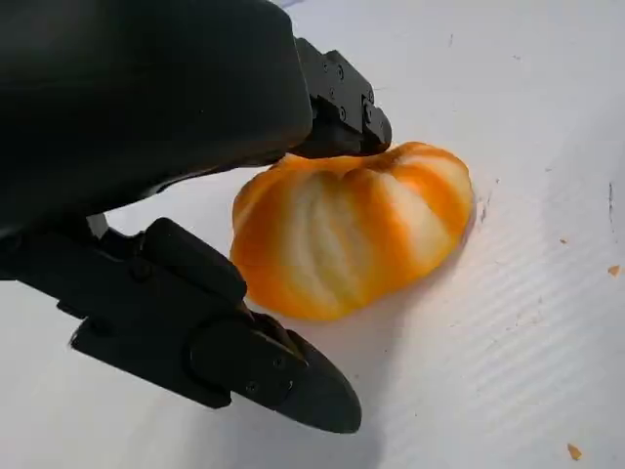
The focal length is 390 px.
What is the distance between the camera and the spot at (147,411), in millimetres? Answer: It's roughly 178 millimetres from the lens.
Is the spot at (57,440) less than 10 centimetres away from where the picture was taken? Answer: no
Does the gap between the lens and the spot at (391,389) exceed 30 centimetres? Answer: no
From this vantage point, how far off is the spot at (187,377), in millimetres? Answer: Estimated at 85 millimetres.
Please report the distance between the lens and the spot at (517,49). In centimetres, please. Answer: Its depth is about 25.3 centimetres.
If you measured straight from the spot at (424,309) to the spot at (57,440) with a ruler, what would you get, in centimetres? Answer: Looks like 18.9 centimetres.
